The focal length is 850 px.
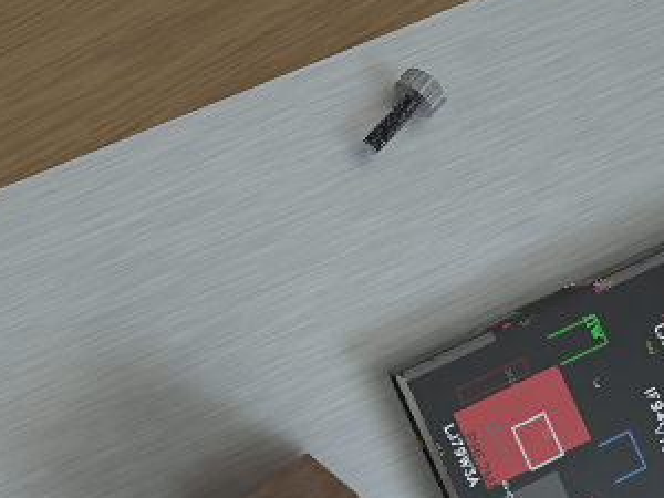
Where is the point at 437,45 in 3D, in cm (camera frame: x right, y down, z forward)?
(4.1, -8.1, 34.7)

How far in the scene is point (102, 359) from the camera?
12.18 inches

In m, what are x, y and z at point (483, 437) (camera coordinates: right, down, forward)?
(0.053, 0.066, 0.310)

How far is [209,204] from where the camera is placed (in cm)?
32.3

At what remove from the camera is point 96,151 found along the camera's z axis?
316 millimetres

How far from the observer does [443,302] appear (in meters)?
0.337

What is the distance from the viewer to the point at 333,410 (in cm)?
32.4

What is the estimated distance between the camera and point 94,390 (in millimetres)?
308

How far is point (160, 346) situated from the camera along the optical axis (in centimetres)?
31.4

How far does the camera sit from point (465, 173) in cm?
34.4

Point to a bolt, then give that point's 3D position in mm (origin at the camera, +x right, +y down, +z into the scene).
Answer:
(412, 100), at (30, -56, 328)
